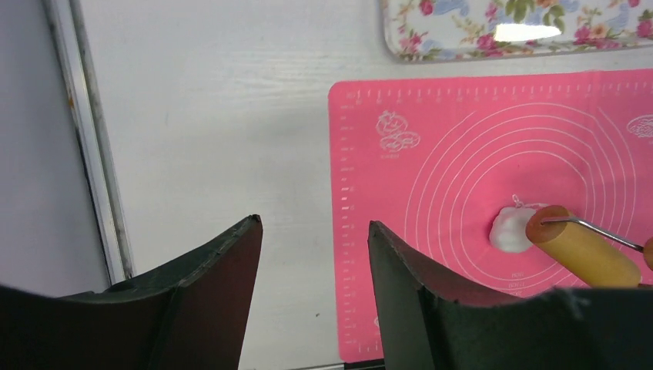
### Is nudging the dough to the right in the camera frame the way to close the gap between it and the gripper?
No.

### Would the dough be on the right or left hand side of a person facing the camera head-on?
Left.

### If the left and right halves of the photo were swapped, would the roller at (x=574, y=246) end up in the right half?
No.

